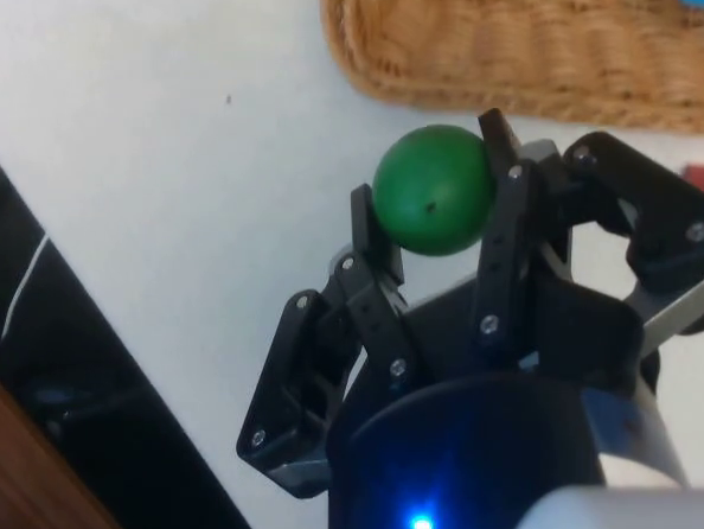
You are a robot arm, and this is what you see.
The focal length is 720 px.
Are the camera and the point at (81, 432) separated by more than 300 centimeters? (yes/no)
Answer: no
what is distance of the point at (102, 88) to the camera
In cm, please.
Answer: Somewhere near 41.3 centimeters.
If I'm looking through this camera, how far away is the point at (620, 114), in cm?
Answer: About 29.6 centimeters.
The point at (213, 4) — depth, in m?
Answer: 0.372 meters, roughly.
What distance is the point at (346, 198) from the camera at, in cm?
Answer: The point at (346, 198) sits about 42.6 centimeters away.
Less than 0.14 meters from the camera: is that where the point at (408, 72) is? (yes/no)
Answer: no
